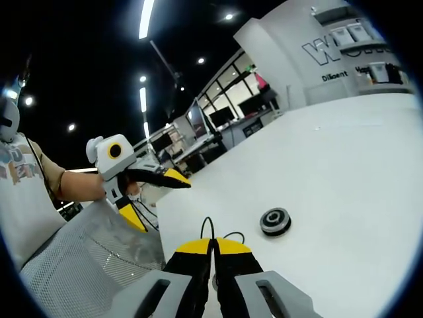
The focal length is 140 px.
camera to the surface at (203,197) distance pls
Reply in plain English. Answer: The surface at (203,197) has a depth from the camera of 40 cm.
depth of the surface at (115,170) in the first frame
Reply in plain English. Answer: The camera is separated from the surface at (115,170) in the first frame by 20 cm.
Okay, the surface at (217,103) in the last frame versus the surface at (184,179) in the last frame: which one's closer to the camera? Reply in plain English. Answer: Comparing how far the surface at (217,103) in the last frame and the surface at (184,179) in the last frame are from the camera, the nearer is the surface at (184,179) in the last frame.
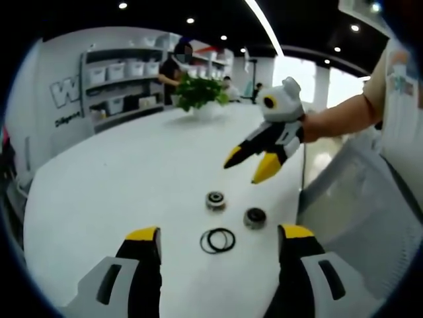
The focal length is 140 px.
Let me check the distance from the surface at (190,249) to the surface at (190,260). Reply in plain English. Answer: The surface at (190,249) and the surface at (190,260) are 2 cm apart.
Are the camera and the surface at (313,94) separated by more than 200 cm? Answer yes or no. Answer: yes
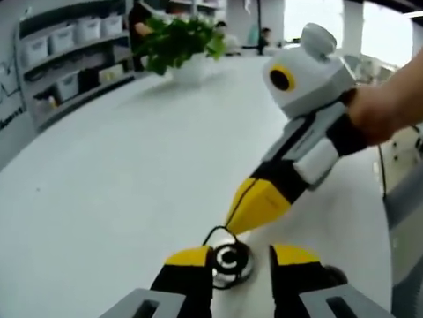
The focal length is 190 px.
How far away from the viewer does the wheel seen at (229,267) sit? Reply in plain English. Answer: The photo places the wheel seen at (229,267) at a depth of 13 cm.
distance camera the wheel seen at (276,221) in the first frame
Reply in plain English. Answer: From the lens, the wheel seen at (276,221) in the first frame is about 16 cm away.
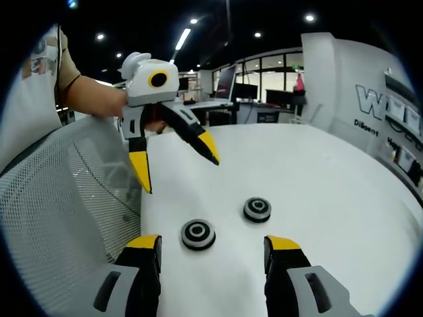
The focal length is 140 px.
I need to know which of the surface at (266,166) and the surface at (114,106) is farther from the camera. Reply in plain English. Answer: Measured from the camera, the farther of the surface at (266,166) and the surface at (114,106) is the surface at (266,166).
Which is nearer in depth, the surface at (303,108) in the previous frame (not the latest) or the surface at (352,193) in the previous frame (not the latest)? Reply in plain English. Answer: Of the surface at (303,108) in the previous frame (not the latest) and the surface at (352,193) in the previous frame (not the latest), the one in front from the camera's view is the surface at (303,108) in the previous frame (not the latest).
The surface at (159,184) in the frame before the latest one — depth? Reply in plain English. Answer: The camera's distance to the surface at (159,184) in the frame before the latest one comes out to 26 cm.
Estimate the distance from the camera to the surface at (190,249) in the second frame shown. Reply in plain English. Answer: The camera sees the surface at (190,249) in the second frame shown at a depth of 19 cm.
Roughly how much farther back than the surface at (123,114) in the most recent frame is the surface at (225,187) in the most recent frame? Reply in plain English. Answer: The offset in depth of the surface at (225,187) in the most recent frame relative to the surface at (123,114) in the most recent frame is 11 cm.
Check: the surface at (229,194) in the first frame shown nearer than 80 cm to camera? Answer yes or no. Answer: yes
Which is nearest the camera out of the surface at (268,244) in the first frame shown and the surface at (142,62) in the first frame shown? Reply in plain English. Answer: The surface at (268,244) in the first frame shown and the surface at (142,62) in the first frame shown differ in depth, and the closer of them is the surface at (268,244) in the first frame shown.
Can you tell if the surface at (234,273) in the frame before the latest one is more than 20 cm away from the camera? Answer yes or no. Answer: no
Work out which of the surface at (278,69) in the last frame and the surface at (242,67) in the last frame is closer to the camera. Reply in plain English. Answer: Of the two, the surface at (278,69) in the last frame and the surface at (242,67) in the last frame, the one nearest the camera is the surface at (278,69) in the last frame.
